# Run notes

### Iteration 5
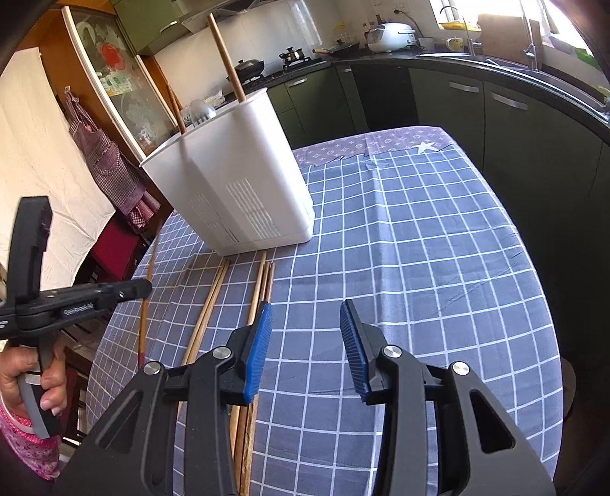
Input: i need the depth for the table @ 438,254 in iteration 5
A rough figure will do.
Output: approx. 7 inches
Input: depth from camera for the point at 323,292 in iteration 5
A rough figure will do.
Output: approx. 8 inches

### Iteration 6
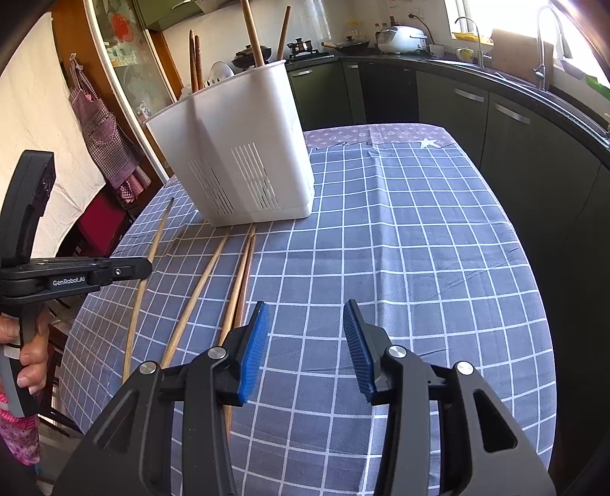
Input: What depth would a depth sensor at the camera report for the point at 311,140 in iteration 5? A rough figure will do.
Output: approx. 68 inches

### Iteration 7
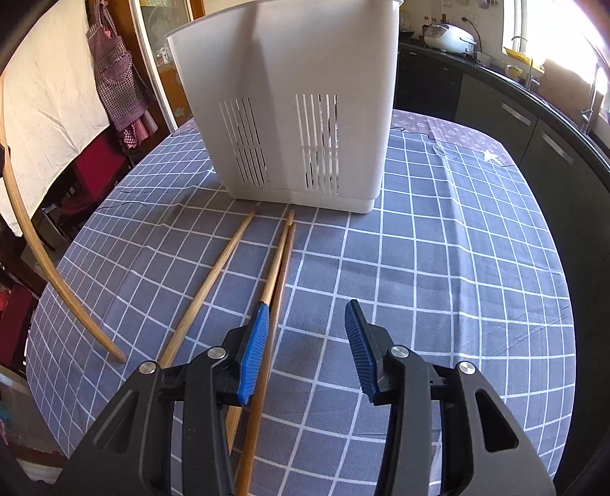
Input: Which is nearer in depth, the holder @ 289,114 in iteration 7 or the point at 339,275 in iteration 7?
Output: the holder @ 289,114 in iteration 7

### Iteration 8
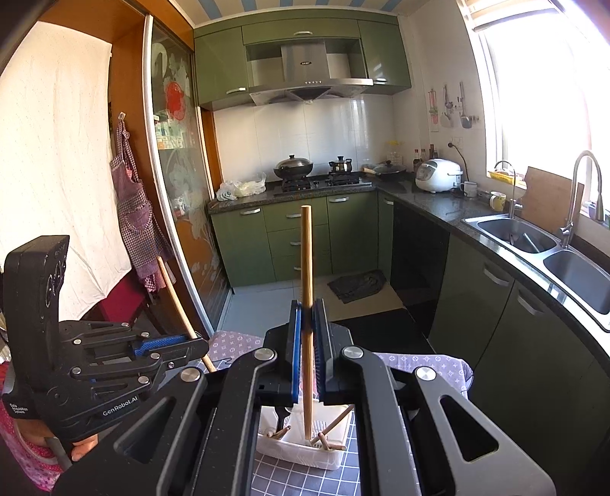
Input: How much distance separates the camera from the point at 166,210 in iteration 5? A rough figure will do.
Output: approx. 49 inches
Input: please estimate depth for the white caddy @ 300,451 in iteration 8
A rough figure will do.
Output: approx. 7 inches
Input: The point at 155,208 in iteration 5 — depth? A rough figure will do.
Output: approx. 48 inches
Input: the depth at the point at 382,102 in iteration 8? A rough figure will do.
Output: approx. 73 inches
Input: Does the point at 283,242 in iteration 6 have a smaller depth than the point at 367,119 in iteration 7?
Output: nope
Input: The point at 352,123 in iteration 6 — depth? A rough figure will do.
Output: approx. 66 inches
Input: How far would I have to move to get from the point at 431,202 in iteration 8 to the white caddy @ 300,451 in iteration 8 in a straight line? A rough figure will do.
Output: approx. 51 inches
